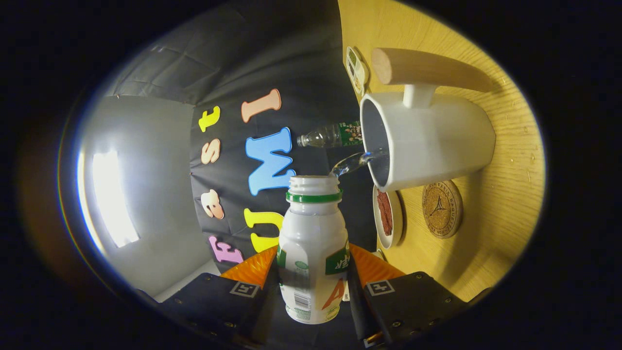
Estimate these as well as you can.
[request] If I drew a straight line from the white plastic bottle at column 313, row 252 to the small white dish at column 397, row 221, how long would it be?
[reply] 21.7 centimetres
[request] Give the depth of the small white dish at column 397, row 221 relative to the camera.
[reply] 24.6 centimetres
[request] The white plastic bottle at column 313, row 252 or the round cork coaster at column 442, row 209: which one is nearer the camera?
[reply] the white plastic bottle
